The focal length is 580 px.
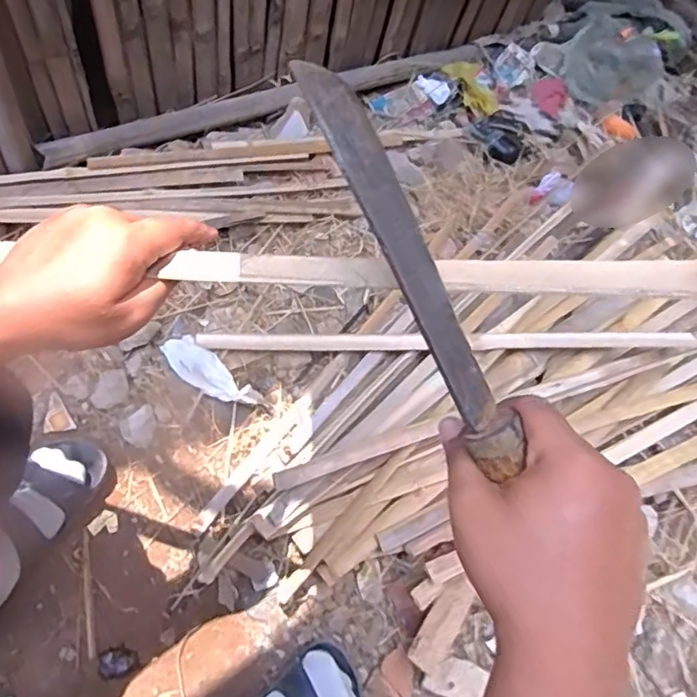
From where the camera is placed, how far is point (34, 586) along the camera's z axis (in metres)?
0.686

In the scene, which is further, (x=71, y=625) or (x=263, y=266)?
(x=71, y=625)

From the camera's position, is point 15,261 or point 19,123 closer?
point 15,261

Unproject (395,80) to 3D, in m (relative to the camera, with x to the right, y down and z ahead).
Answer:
(0.094, -0.546, 1.139)

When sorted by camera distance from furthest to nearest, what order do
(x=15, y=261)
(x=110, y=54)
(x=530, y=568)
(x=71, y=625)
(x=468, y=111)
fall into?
1. (x=468, y=111)
2. (x=110, y=54)
3. (x=71, y=625)
4. (x=15, y=261)
5. (x=530, y=568)

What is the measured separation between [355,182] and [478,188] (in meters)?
0.844

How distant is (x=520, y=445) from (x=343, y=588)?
516 mm

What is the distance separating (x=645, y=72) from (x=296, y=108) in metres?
0.782

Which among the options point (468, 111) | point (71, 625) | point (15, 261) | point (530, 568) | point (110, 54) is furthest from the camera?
point (468, 111)

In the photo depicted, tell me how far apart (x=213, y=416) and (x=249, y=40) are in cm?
63.0

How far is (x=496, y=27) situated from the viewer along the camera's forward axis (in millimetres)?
1225

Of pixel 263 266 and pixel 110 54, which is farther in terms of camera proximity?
pixel 110 54

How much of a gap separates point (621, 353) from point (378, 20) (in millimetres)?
709

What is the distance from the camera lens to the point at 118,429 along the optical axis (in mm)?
782

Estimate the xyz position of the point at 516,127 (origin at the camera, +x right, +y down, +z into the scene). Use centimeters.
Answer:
(32.1, -43.3, 113.1)

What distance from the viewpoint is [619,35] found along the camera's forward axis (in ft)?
4.152

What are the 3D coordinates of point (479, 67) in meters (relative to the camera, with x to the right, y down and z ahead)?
(0.269, -0.587, 1.187)

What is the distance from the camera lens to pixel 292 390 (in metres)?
0.852

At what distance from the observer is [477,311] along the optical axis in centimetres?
92.7

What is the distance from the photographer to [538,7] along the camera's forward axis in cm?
122.3

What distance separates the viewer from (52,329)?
324 mm

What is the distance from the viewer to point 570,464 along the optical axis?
1.011 ft

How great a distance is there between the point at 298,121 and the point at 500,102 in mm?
431
